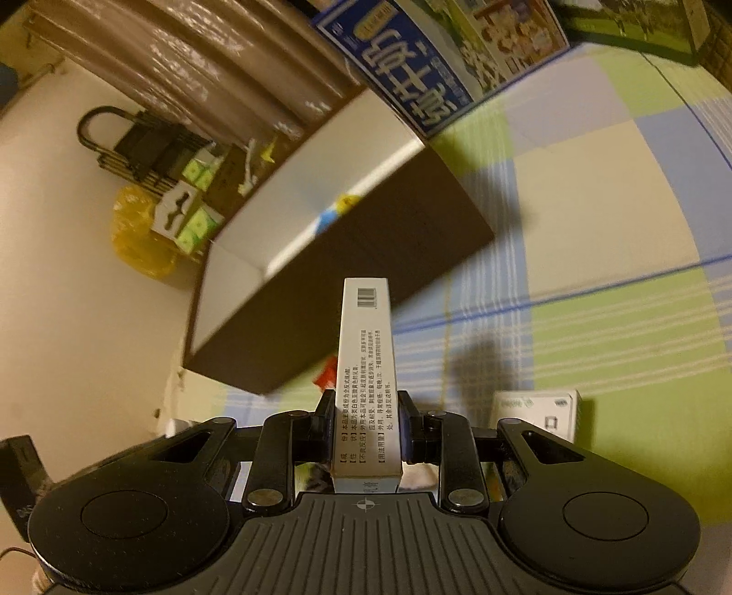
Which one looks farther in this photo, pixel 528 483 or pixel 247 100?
pixel 247 100

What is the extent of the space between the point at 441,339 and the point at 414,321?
0.037 meters

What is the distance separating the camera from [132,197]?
4.396 feet

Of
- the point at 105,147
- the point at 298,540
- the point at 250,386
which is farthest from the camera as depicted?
the point at 105,147

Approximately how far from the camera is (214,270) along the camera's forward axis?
0.481 m

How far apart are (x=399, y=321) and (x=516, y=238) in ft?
0.443

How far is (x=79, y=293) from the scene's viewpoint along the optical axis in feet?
4.084

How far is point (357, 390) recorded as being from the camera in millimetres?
123

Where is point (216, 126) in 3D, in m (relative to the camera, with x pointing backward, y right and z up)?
(-1.617, -0.861, 1.096)

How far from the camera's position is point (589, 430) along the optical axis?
17.7 centimetres

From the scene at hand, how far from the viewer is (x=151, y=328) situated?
1554 mm

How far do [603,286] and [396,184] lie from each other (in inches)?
6.74

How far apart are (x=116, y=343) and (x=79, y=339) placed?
0.705ft

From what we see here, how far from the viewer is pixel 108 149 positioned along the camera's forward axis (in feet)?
4.363

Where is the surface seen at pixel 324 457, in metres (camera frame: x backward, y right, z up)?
(-0.099, -0.013, -0.044)

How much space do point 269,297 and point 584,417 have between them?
0.873ft

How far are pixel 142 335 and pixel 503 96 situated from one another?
5.959 feet

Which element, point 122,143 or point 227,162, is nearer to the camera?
point 227,162

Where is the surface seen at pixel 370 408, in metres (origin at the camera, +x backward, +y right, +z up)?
(-0.116, 0.002, -0.032)

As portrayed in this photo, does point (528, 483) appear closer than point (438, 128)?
Yes

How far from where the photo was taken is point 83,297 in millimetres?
1260

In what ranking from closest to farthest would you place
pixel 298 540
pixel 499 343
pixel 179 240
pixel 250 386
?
pixel 298 540 → pixel 499 343 → pixel 250 386 → pixel 179 240

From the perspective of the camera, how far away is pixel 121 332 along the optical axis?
142.3 cm
